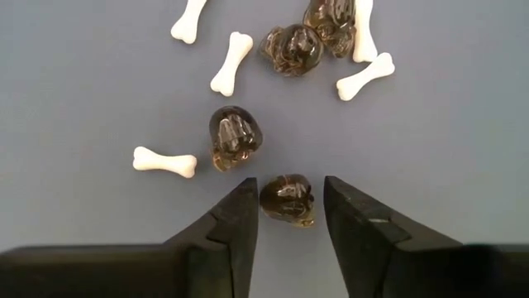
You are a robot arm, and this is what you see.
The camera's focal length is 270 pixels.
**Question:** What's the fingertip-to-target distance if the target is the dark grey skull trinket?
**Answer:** 0.007 metres.

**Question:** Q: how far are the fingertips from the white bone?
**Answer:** 0.051 metres.

